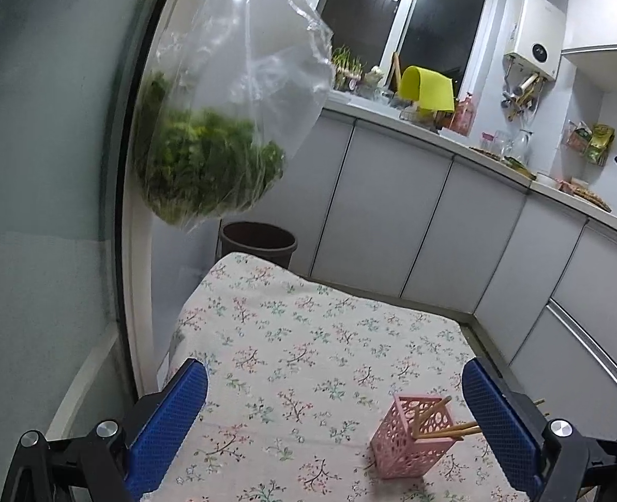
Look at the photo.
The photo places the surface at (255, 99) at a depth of 0.255 meters.
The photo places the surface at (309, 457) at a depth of 0.342 meters.
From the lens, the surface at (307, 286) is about 0.716 meters away.
